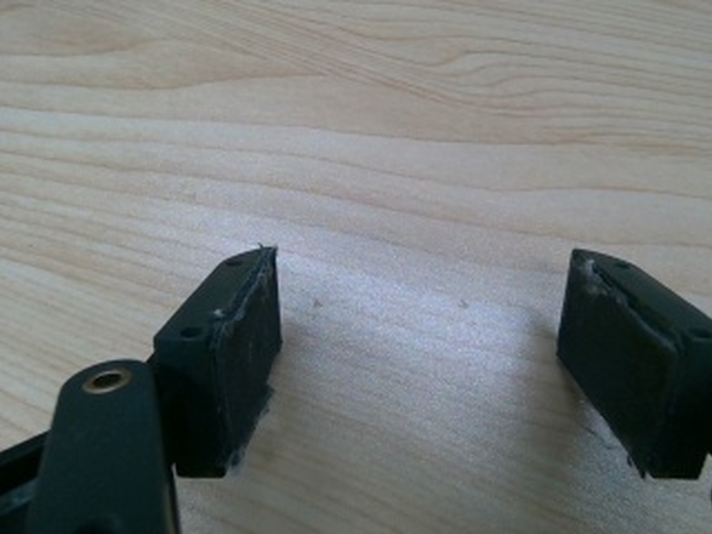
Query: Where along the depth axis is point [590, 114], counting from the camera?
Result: Point [590, 114] lies at roughly 134 mm from the camera.
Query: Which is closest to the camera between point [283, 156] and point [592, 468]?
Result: Comparing how far point [283, 156] and point [592, 468] are from the camera, the nearer is point [592, 468].
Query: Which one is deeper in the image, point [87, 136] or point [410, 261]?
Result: Of point [410, 261] and point [87, 136], the one with the larger depth is point [87, 136].
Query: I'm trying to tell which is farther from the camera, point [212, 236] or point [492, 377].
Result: Ranking point [212, 236] and point [492, 377] by depth, the farther comes out as point [212, 236].
